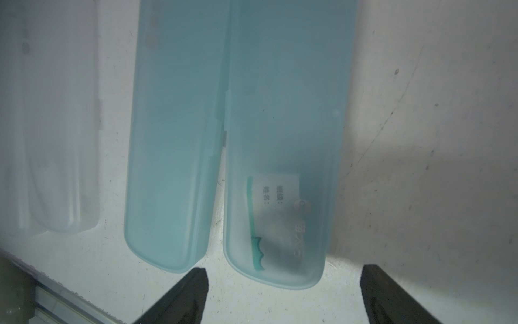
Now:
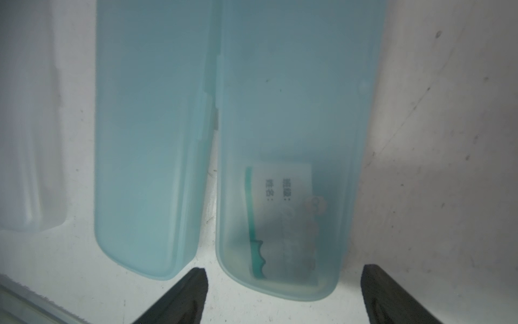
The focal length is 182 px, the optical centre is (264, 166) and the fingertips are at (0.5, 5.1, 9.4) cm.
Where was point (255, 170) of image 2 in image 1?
[255, 179]
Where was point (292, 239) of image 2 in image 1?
[284, 235]
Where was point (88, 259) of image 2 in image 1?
[114, 257]
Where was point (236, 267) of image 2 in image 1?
[240, 261]
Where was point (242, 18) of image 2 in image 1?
[245, 60]
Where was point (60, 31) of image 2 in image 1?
[104, 71]
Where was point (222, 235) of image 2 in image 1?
[228, 234]
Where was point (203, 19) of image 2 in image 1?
[214, 61]
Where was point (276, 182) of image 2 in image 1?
[271, 189]
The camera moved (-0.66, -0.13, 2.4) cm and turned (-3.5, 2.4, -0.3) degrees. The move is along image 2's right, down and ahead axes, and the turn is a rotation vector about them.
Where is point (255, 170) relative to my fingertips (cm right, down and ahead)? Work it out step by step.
Match in image 1: (255, 179)
Lens distortion: small
Corrected for the turn = (255, 179) rotated by (3.5, -2.4, 0.3) degrees = (247, 168)
Shift in x = 247 − 255 = -8 px, too small to triangulate
Depth ≈ 11.0 cm
Right of the camera = (x − centre x) × depth / focal length = (255 − 264) × 11.0 / 182 = -0.5 cm
Down from the camera = (y − centre y) × depth / focal length = (170 − 166) × 11.0 / 182 = 0.2 cm
Offset = (right, down, depth) − fingertips = (-0.5, 0.2, 11.0) − (0.5, 5.1, 9.4) = (-1.0, -4.9, 1.6) cm
Between the fingers? no
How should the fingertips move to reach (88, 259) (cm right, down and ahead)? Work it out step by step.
Match in image 1: (114, 257)
Lens distortion: small
Corrected for the turn = (114, 257) rotated by (3.5, -2.4, 0.3) degrees = (105, 246)
Shift in x = 105 − 88 = 17 px
Pixels from centre = 105 − 264 = -159 px
Depth = (focal length × move right − pixels from centre × move ahead) / shift = (182 × (-0.66) − (-159) × 2.4) / 17 = (-120.12 − (-381.6)) / 17 = 261.48 / 17 = 15.4 cm
Right of the camera ≈ -15.1 cm
Down from the camera ≈ 7.3 cm
Offset = (right, down, depth) − fingertips = (-15.1, 7.3, 15.4) − (0.5, 5.1, 9.4) = (-15.6, 2.2, 6.0) cm
Between the fingers? no
